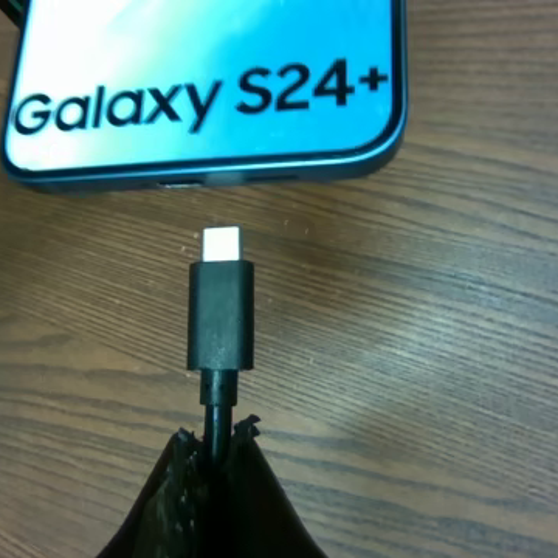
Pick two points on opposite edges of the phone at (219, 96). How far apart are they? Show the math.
True size: about 7.3 cm
Endpoints: (10, 96), (406, 96)
Size in the image = 406 - 10 = 396 px
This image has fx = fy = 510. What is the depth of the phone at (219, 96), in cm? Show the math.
Depth = focal length * true size / size in the image = 510 * 7.3 / 396 = 9.4 cm
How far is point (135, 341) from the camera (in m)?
0.295
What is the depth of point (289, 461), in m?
0.252
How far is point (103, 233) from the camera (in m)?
0.319
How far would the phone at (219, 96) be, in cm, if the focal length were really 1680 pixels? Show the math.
Depth = focal length * true size / size in the image = 1680 * 7.3 / 396 = 31.0 cm
